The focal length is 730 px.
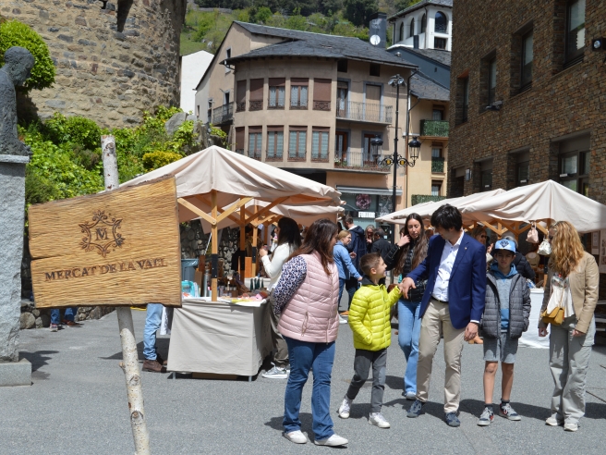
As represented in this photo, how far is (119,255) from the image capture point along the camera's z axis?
3.44 meters

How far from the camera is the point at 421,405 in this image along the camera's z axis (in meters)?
6.80

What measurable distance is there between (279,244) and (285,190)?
0.76 metres

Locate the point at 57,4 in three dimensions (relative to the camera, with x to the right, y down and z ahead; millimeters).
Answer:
(-6966, -6337, 20955)

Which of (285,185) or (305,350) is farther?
(285,185)

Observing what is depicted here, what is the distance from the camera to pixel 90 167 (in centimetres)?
1869

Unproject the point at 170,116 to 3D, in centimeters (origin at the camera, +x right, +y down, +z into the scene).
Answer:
(-427, -356, 2372)

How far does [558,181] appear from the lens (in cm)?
1625

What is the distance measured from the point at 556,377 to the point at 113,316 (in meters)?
9.54

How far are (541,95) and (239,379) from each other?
11543 mm

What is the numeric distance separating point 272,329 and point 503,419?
325 cm

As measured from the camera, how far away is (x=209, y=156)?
8.78 metres

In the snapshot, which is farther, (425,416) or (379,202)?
(379,202)

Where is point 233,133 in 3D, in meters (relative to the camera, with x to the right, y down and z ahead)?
(-4.67, -6.28, 49.24)

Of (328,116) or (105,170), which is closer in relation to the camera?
(105,170)

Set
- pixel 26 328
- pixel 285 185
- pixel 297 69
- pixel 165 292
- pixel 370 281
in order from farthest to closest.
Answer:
pixel 297 69, pixel 26 328, pixel 285 185, pixel 370 281, pixel 165 292

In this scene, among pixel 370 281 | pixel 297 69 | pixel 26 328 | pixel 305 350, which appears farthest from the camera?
pixel 297 69

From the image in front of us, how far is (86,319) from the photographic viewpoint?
43.4 feet

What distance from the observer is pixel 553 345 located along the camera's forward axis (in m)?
6.67

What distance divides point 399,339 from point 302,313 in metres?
2.20

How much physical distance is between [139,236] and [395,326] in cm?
1023

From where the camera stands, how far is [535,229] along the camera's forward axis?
13258 millimetres

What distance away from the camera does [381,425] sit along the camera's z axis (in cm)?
627
